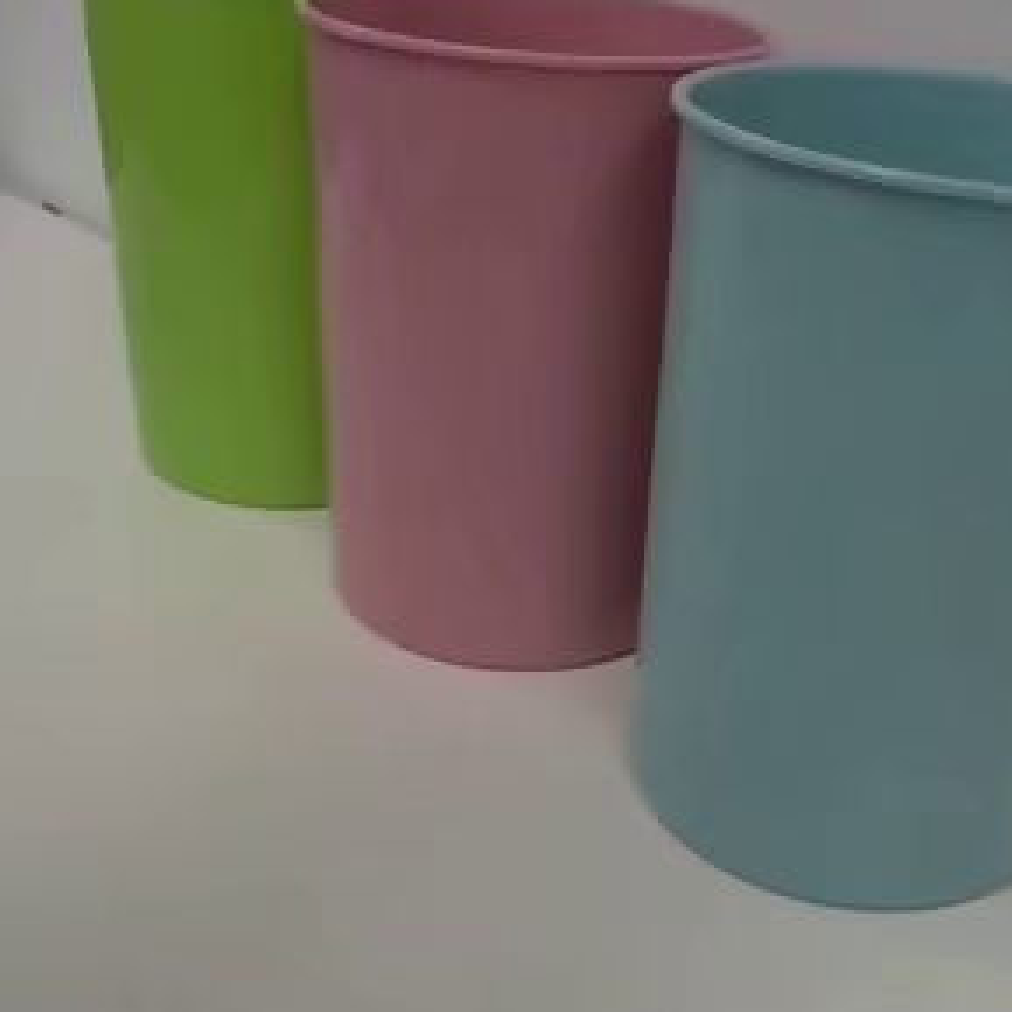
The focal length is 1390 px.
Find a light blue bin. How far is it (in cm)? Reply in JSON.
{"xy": [919, 407], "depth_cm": 34.2}
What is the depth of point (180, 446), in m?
0.626
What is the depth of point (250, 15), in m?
0.511
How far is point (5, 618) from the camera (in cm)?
53.4
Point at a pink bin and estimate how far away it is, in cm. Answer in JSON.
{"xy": [495, 215], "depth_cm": 43.3}
